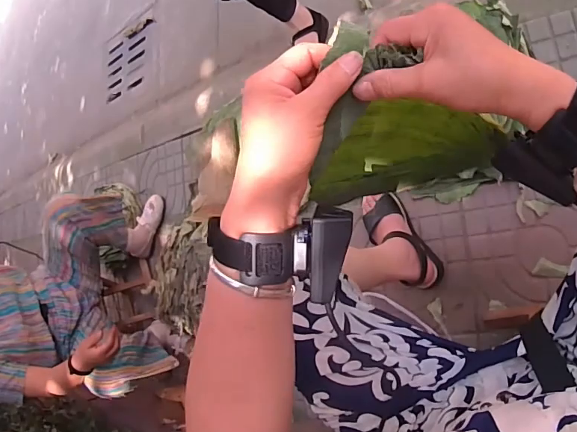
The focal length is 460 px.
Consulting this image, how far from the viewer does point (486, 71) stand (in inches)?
10.31

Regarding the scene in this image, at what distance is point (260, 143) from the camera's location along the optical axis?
11.83 inches

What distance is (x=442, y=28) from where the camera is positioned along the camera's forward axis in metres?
0.272

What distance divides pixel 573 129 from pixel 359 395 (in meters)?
0.362

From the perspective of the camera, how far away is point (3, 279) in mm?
1163

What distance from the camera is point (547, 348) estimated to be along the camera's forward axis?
1.329 feet

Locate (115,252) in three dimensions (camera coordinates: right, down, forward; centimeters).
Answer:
(-60.6, 13.8, 151.4)

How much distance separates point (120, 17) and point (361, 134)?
1853 millimetres

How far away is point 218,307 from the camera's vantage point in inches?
12.43

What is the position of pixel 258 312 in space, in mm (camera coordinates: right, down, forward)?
(-22, 67, 315)

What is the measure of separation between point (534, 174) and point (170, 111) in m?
1.387

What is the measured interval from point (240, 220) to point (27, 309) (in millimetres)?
1164

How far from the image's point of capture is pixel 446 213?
0.865m

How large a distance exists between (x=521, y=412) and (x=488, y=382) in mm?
221

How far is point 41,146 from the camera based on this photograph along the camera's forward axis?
99.61 inches

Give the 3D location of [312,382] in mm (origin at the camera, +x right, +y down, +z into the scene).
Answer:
(20, 192, 503)

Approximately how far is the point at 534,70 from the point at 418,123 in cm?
21.4

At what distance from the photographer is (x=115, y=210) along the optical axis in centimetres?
131.1
